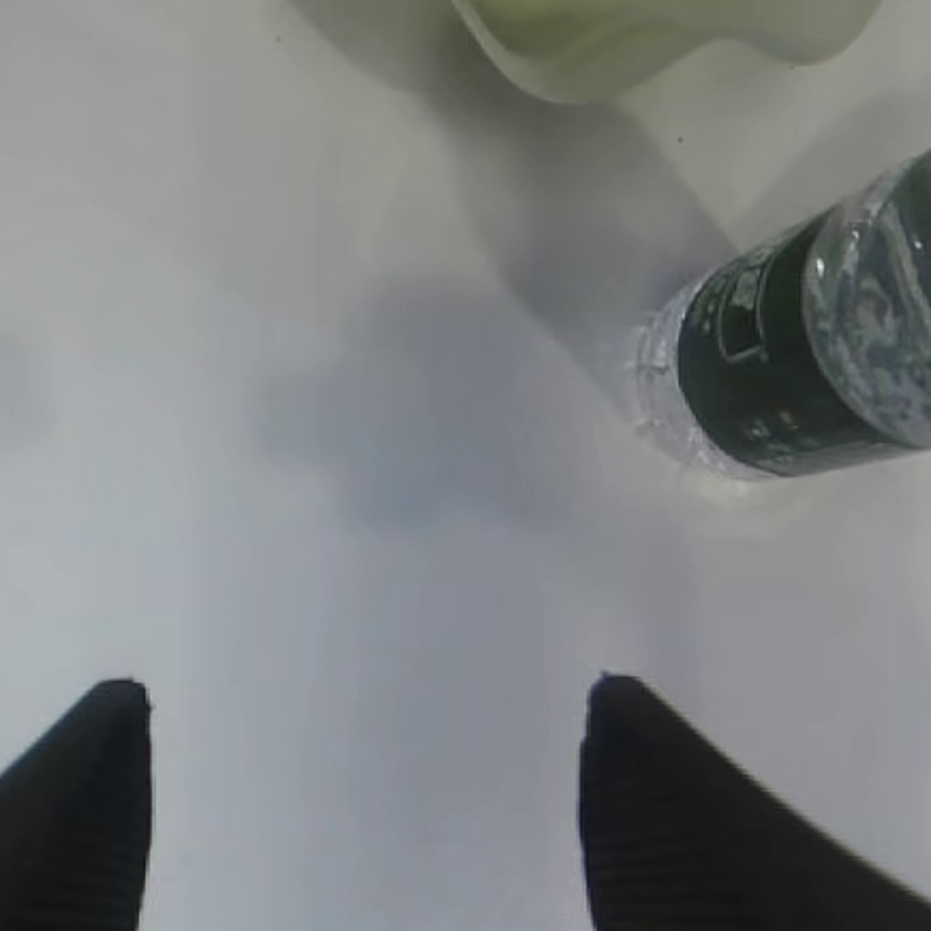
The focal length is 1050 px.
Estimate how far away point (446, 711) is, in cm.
26.6
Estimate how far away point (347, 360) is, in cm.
26.8
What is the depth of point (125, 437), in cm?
25.6
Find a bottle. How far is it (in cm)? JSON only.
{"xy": [865, 339], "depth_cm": 19.5}
